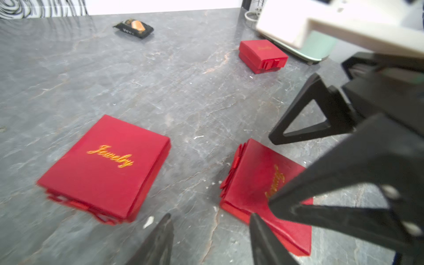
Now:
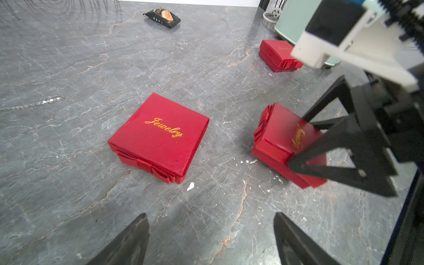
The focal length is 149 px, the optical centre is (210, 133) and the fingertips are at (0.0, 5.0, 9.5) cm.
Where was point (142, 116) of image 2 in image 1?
[85, 146]
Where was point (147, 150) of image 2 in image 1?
[84, 188]
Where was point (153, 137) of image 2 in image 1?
[95, 170]
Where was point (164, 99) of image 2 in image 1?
[116, 121]
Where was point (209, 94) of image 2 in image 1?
[180, 106]
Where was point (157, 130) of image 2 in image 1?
[101, 160]
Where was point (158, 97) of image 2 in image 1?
[109, 120]
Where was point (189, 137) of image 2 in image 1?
[141, 165]
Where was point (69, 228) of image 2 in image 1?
out of view
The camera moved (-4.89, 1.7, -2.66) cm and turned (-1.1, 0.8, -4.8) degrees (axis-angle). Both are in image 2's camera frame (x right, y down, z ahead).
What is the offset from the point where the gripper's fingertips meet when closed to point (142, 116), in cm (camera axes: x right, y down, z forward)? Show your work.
Same point in image 1: (85, 146)
Lens distortion: small
With the camera's turn undone = (85, 146) rotated by (1.1, -0.8, 4.8) degrees = (81, 133)
Shift in x = 81 − 142 = -61 px
Pixels from centre = 81 − 210 = -129 px
Depth = (focal length × move right − pixels from centre × move ahead) / shift = (149 × (-4.89) − (-129) × (-2.66)) / (-61) = (-728.61 − 343.14) / (-61) = -1071.75 / (-61) = 17.6 cm
Right of the camera = (x − centre x) × depth / focal length = (142 − 210) × 17.6 / 149 = -8.0 cm
Down from the camera = (y − centre y) × depth / focal length = (116 − 133) × 17.6 / 149 = -2.0 cm
From the fingertips = (right, down, depth) − fingertips = (-8.0, -2.0, 17.6) − (0.0, 5.0, 9.5) = (-8.0, -7.0, 8.1) cm
If I closed now, would that point be between the fingertips? no
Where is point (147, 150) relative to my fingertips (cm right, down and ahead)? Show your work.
Same point in image 1: (84, 188)
Lens distortion: small
With the camera's turn undone = (84, 188) rotated by (1.1, -0.8, 4.8) degrees = (77, 175)
Shift in x = 77 − 147 = -70 px
Pixels from centre = 77 − 210 = -133 px
Depth = (focal length × move right − pixels from centre × move ahead) / shift = (149 × (-4.89) − (-133) × (-2.66)) / (-70) = (-728.61 − 353.78) / (-70) = -1082.39 / (-70) = 15.5 cm
Right of the camera ≈ -6.5 cm
Down from the camera ≈ 1.6 cm
From the fingertips = (right, down, depth) − fingertips = (-6.5, 1.6, 15.5) − (0.0, 5.0, 9.5) = (-6.5, -3.4, 6.0) cm
If I closed now, would that point be between the fingertips? no
